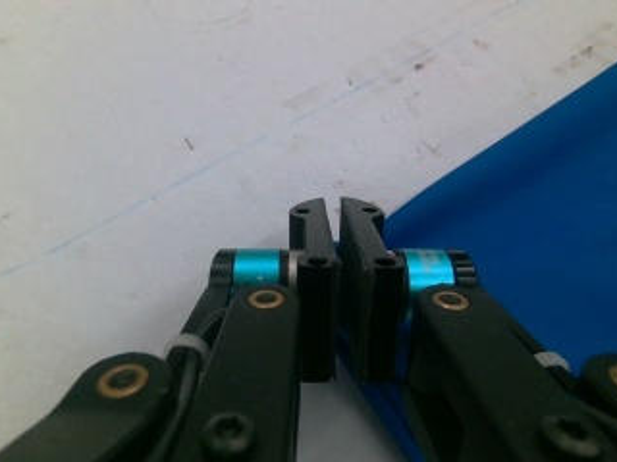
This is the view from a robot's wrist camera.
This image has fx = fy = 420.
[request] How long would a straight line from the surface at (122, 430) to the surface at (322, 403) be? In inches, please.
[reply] 2.5in
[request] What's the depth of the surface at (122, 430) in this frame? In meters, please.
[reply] 0.050m
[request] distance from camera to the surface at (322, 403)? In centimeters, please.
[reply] 10.5cm
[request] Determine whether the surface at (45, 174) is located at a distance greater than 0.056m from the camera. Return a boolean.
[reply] True
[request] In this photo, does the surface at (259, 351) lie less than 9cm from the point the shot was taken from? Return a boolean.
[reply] True
